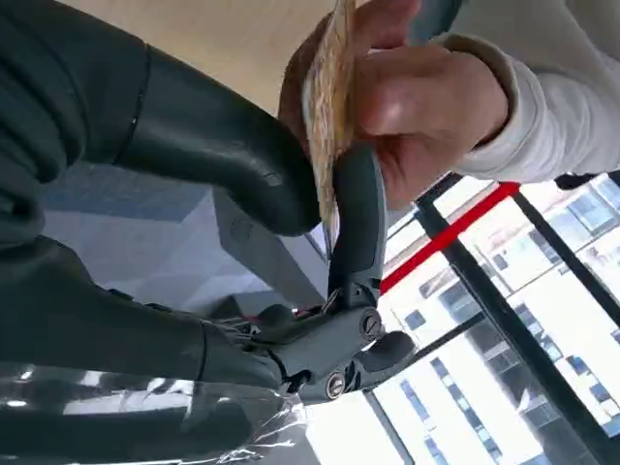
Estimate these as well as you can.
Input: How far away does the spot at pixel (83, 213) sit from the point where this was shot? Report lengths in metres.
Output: Somewhere near 1.79 m.
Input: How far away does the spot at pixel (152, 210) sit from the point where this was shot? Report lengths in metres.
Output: Somewhere near 2.01 m.
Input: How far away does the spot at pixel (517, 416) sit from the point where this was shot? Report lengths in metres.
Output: Somewhere near 3.36 m.
